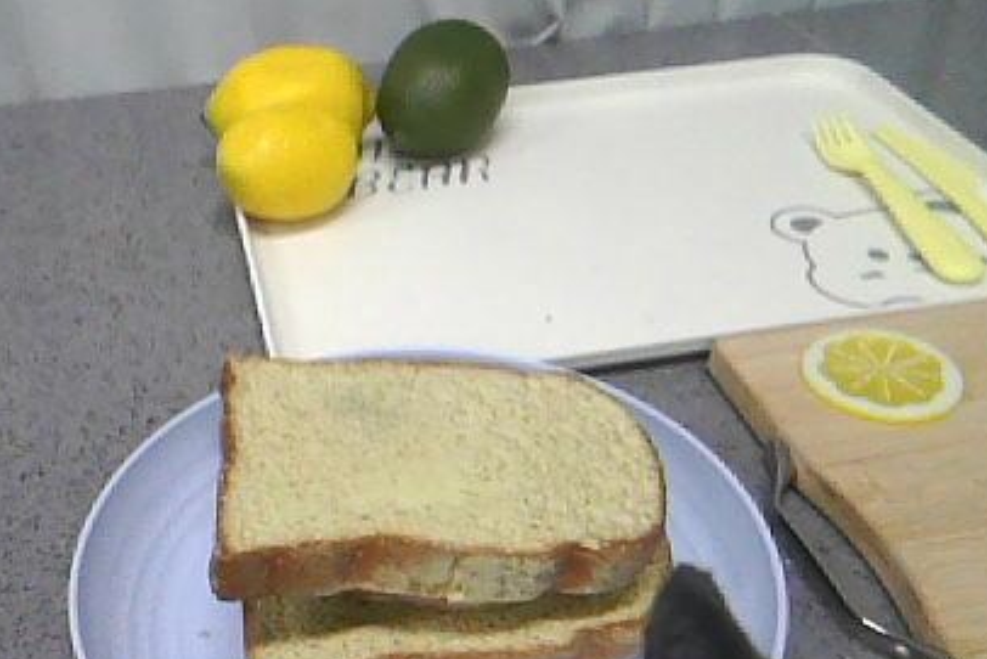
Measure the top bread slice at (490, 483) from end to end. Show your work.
Real size ~ 13.7 cm
Endpoints: (222, 474), (665, 489)
Apparent size = sqrt((665 - 222)**2 + (489 - 474)**2) = 443 px
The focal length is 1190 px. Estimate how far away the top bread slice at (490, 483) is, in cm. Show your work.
Distance from the camera = focal length * real size / apparent size = 1190 * 13.7 / 443 = 36.8 cm
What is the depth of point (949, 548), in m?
0.39
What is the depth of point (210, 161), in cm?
67.4
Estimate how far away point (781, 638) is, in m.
0.35
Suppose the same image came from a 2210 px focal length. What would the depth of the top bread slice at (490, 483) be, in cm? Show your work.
Distance from the camera = focal length * real size / apparent size = 2210 * 13.7 / 443 = 68.3 cm
